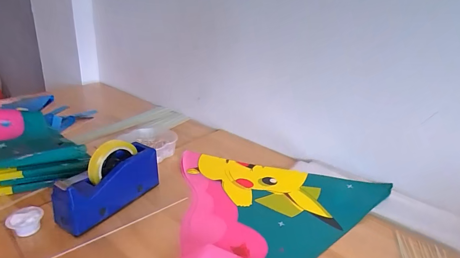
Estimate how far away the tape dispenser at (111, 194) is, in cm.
55.7
